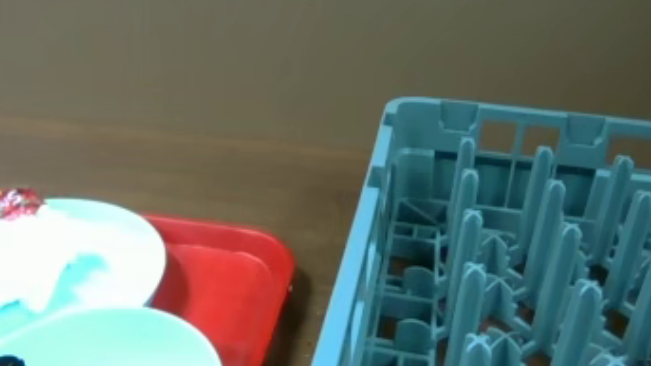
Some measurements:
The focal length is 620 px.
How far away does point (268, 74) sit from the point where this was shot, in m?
approx. 0.618 metres
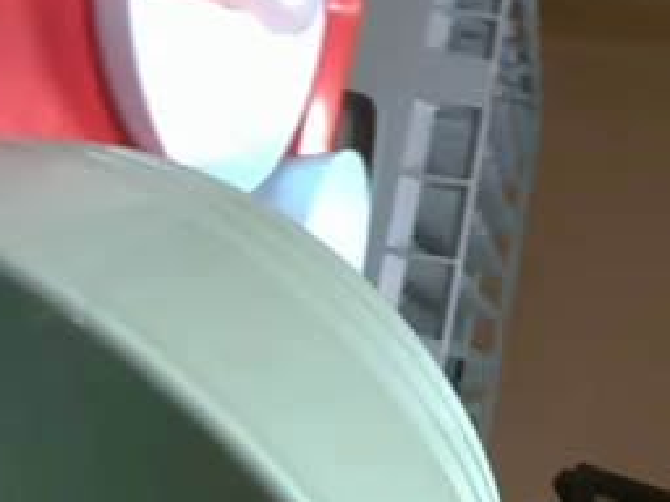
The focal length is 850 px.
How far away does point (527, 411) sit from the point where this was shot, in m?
approx. 0.970 metres
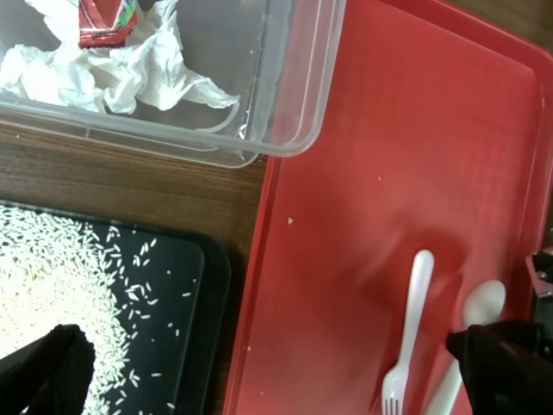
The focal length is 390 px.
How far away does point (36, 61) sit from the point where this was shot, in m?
approx. 0.202 metres
